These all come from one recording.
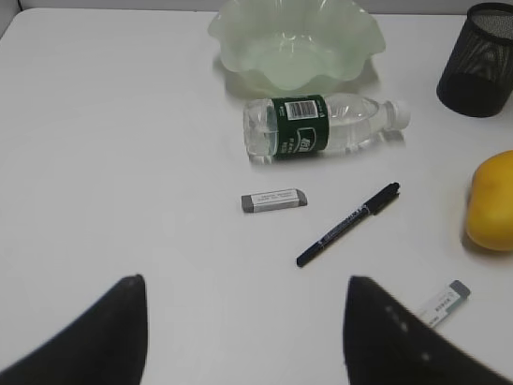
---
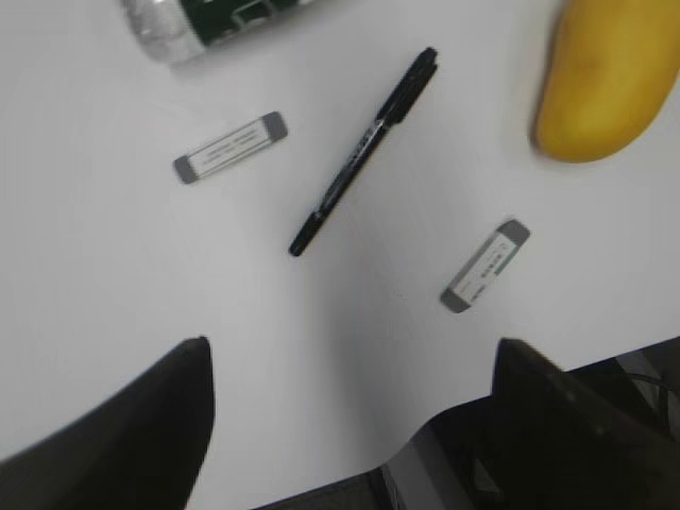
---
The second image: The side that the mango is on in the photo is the right.
